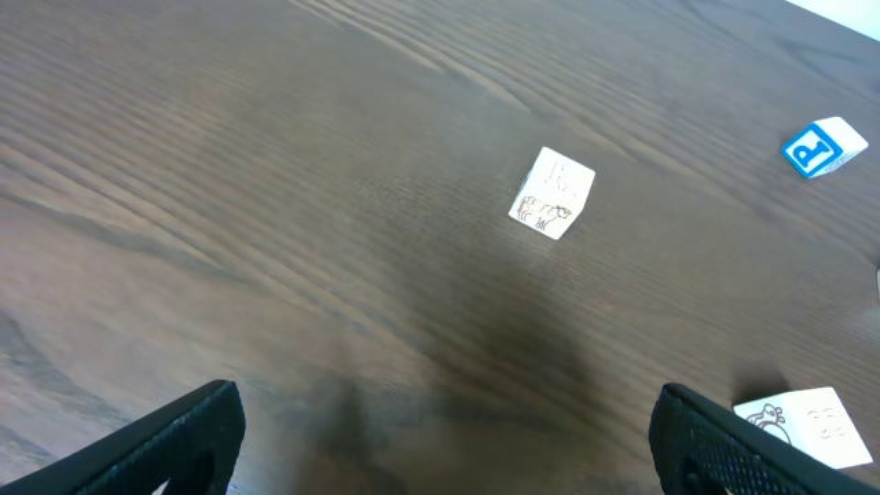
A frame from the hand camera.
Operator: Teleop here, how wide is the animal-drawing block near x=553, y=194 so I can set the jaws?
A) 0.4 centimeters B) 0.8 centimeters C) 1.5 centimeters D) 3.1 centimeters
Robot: D
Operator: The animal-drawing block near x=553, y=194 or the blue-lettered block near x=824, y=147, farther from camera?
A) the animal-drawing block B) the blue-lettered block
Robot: B
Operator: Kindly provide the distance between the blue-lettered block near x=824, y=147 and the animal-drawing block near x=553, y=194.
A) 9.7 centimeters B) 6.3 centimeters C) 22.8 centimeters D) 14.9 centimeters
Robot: C
